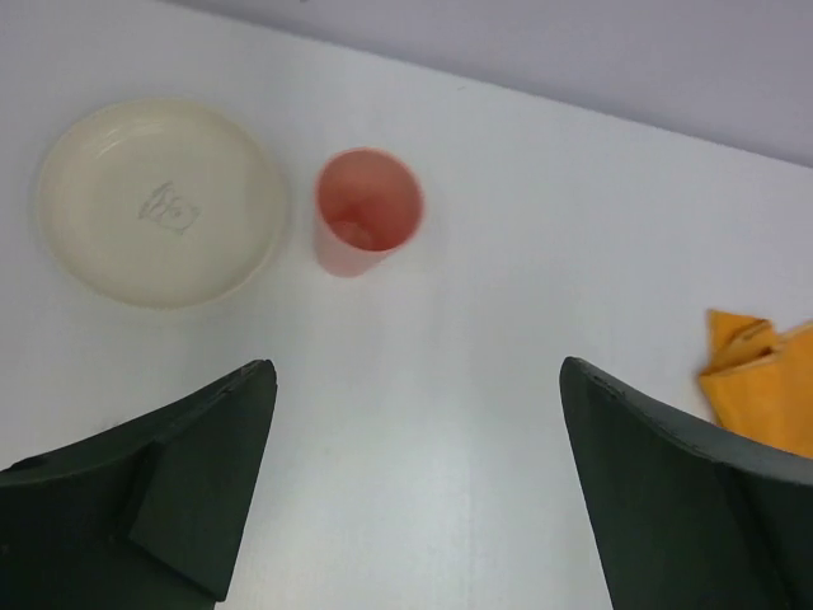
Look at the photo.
Question: Edge to edge, how wide is the plate, in cm?
Answer: 20.2 centimetres

Question: What's the distance from my viewpoint to the pink cup, in cm?
Answer: 42.8 centimetres

Question: How far does the camera sit from the plate, in cm?
Answer: 44.8 centimetres

Question: I want to know how far the pink cup @ (369, 193) is from the plate @ (161, 202). (in cm)
Answer: 19.1 centimetres

